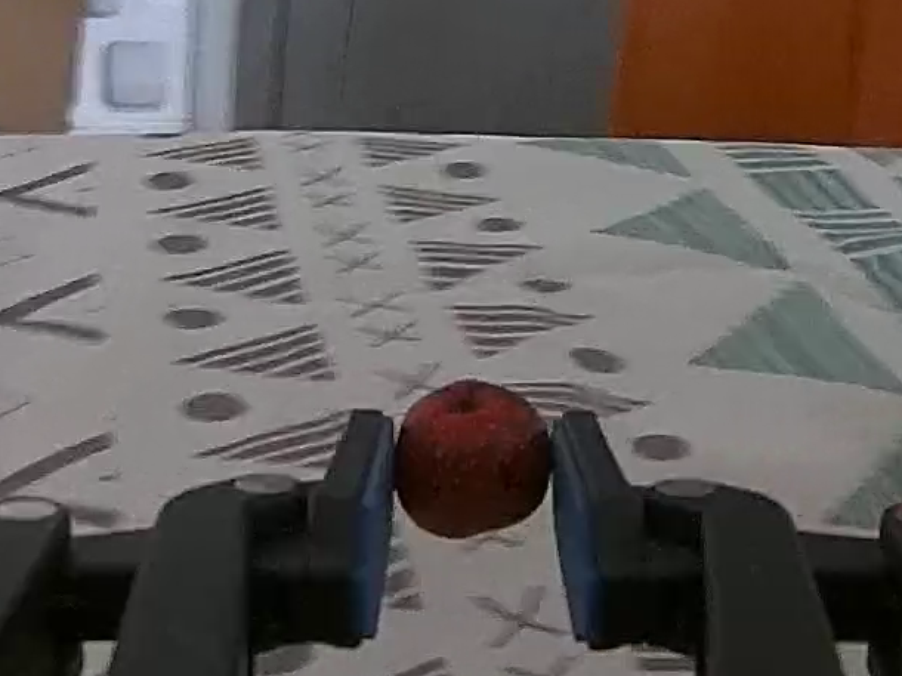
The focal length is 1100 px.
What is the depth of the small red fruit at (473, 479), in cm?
14.3
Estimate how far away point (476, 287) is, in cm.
39.0
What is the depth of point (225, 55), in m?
1.680
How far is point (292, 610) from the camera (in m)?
0.095
